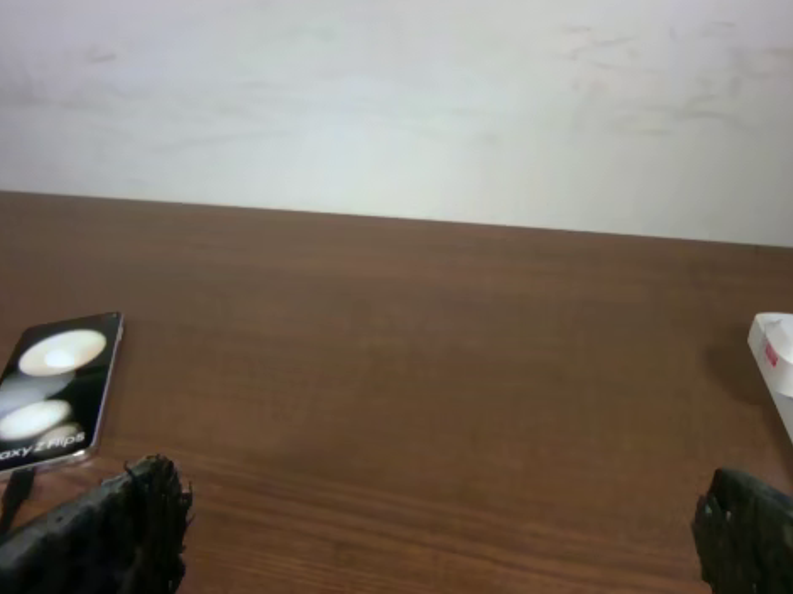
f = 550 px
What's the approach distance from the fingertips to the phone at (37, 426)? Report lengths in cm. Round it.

20 centimetres

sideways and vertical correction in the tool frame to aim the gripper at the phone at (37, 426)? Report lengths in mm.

255 millimetres to the left, 146 millimetres down

